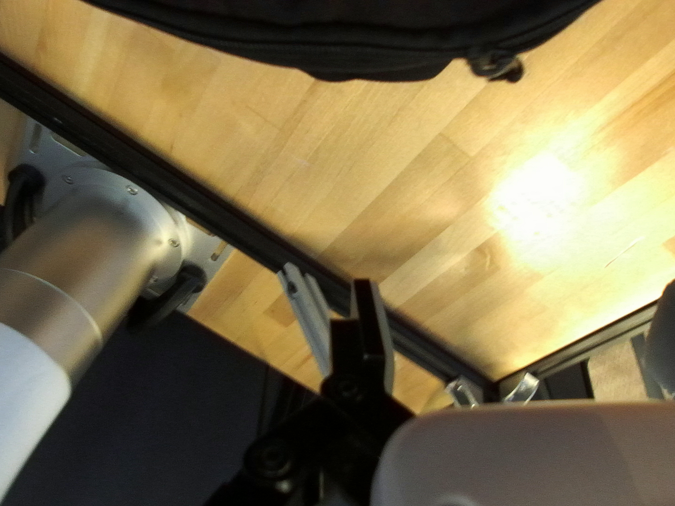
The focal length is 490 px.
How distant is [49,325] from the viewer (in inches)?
11.50

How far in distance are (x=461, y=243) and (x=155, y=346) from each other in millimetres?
523

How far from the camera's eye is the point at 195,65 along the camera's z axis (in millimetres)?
326

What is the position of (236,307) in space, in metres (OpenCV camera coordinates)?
(-0.099, 0.053, 0.475)

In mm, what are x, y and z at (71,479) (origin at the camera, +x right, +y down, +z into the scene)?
(-328, 279, 584)

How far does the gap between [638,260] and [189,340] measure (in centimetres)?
61.2

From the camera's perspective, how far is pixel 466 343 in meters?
0.45

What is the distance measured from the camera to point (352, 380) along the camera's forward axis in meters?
0.11

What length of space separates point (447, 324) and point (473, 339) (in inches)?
1.15

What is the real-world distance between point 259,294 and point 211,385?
358 mm

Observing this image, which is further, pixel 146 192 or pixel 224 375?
pixel 224 375

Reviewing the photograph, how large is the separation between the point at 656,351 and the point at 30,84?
39.9cm

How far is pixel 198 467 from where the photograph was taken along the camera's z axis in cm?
67.9

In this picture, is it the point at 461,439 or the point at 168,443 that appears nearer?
the point at 461,439

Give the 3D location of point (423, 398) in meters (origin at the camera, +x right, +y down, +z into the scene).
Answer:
(0.089, 0.151, 0.511)

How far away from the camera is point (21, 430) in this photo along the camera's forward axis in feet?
0.86

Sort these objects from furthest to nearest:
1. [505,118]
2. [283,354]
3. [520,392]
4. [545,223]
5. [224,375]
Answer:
[224,375]
[283,354]
[520,392]
[545,223]
[505,118]

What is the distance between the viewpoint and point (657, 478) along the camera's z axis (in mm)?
70

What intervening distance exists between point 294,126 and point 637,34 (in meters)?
0.20

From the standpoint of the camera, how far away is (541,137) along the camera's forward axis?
1.049 ft

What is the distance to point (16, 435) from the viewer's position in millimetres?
258

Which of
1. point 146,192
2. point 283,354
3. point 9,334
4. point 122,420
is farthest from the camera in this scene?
point 122,420

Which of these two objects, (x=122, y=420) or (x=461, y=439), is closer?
(x=461, y=439)
